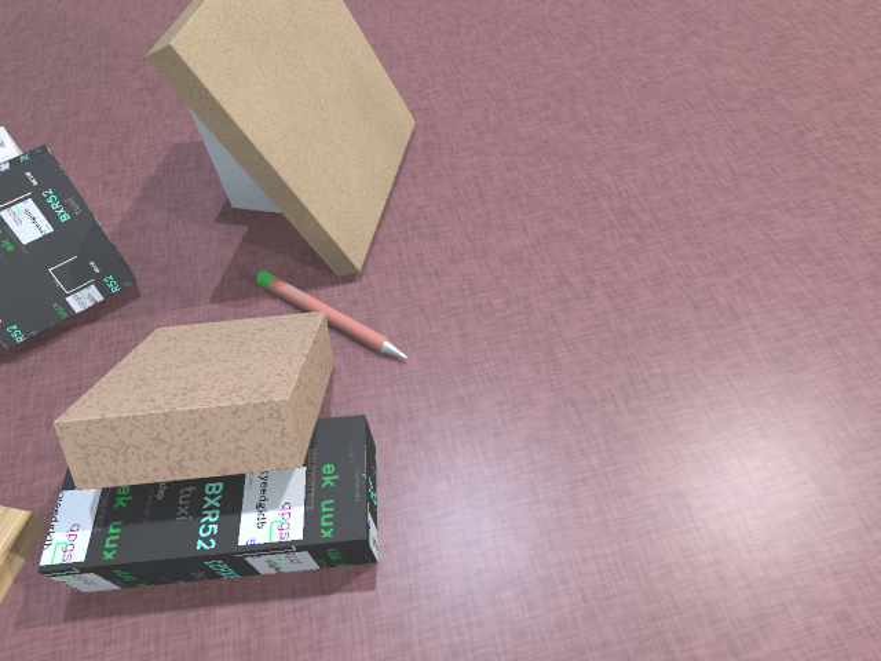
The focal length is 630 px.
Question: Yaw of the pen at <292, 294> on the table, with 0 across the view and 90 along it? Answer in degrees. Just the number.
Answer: 34

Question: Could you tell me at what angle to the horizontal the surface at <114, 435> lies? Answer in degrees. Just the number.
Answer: 57

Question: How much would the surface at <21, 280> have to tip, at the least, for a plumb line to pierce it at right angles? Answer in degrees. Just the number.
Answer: 68

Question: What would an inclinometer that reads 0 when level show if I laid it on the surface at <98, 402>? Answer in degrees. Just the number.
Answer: 33

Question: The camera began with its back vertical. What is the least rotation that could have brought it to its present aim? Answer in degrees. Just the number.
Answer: 54

